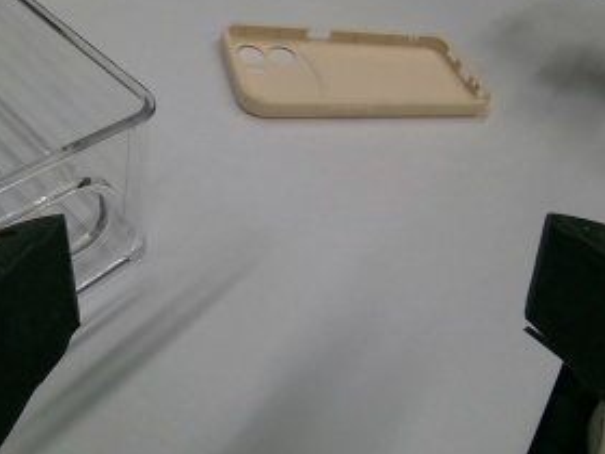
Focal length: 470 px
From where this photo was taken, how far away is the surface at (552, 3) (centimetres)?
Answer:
48.7 centimetres
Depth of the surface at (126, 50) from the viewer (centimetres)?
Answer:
27.0 centimetres
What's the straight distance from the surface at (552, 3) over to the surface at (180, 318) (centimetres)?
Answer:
50.3 centimetres
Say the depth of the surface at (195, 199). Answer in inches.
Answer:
8.4 inches
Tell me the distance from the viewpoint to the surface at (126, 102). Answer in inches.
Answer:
5.6 inches
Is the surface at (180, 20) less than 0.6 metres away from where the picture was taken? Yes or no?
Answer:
Yes
